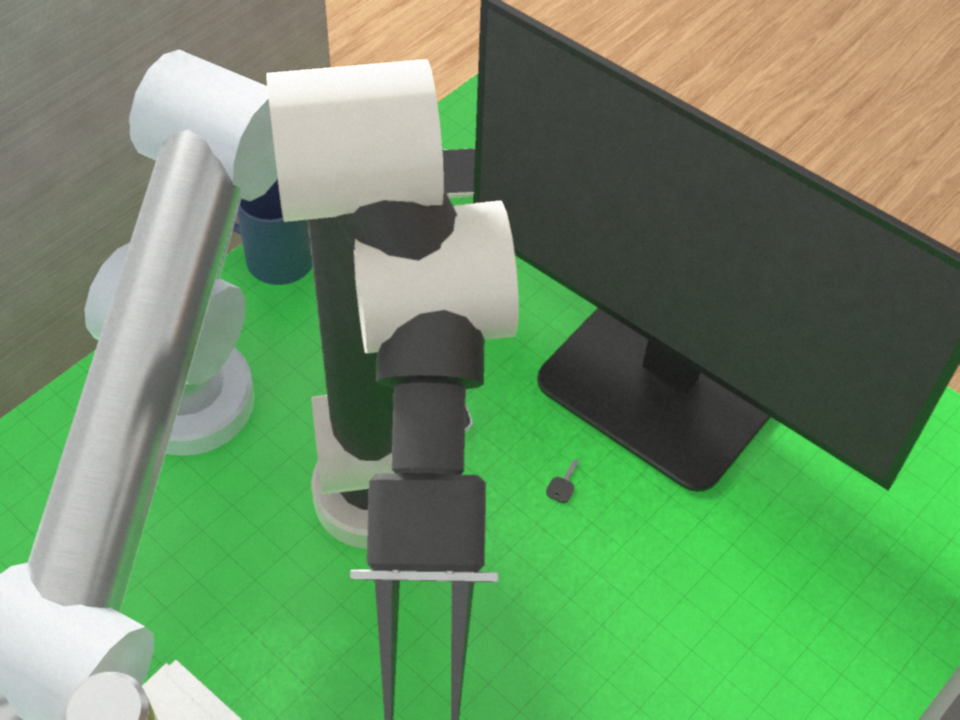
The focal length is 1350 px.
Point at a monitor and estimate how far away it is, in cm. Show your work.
Position in the image: (706, 269)
Endpoints: (474, 179), (924, 427)
Size in the image = sqrt((924 - 474)**2 + (427 - 179)**2) = 514 px
True size ~ 50.2 cm
Depth = focal length * true size / size in the image = 1350 * 50.2 / 514 = 131.8 cm
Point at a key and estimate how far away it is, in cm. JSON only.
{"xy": [562, 486], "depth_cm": 133.7}
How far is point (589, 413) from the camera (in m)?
1.38
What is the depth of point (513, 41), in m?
1.20
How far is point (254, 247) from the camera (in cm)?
143.5
